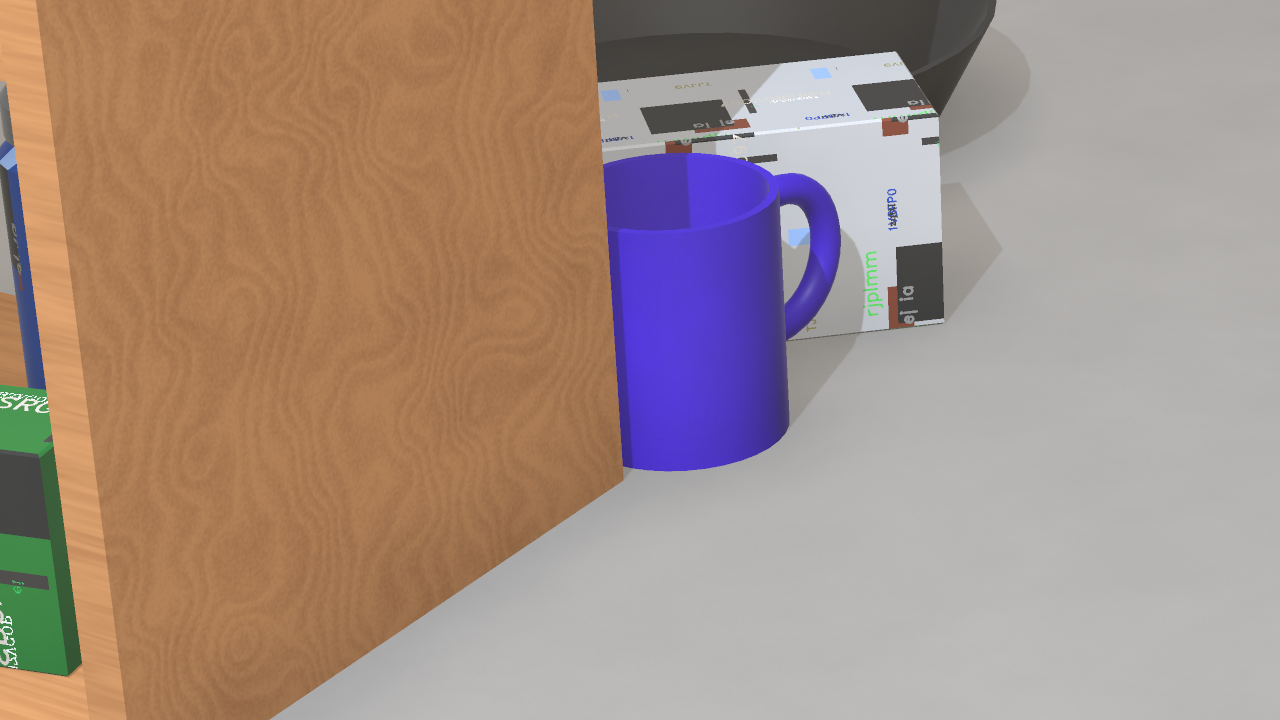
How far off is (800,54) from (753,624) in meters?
0.469

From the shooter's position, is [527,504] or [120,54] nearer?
[120,54]

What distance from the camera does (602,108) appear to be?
4.136 ft

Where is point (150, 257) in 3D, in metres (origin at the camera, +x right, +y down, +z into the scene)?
(-0.123, -0.026, 0.971)

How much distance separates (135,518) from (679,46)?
583mm

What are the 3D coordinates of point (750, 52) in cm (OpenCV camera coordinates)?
(4.3, -12.1, 151.4)

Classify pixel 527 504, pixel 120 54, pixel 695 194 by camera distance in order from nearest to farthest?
1. pixel 120 54
2. pixel 527 504
3. pixel 695 194

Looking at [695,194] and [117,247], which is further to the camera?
[695,194]

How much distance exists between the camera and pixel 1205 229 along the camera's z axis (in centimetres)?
133.1

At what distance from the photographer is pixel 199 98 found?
0.975 meters

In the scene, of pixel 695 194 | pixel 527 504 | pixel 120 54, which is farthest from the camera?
pixel 695 194

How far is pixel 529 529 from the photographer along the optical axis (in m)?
1.136

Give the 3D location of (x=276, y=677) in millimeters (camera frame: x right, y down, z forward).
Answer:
(-99, 86, 1047)

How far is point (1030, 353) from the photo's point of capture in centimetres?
124.3

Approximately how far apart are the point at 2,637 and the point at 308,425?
10.3 centimetres

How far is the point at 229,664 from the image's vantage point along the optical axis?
3.376 ft

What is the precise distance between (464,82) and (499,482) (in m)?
0.124

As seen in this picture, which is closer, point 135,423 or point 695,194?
point 135,423

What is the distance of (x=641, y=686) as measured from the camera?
1053mm

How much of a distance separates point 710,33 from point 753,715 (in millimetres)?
551

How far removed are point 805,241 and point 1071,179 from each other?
0.168m

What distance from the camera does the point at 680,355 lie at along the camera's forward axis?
116.2 centimetres

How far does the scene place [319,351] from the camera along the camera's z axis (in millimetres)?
1036
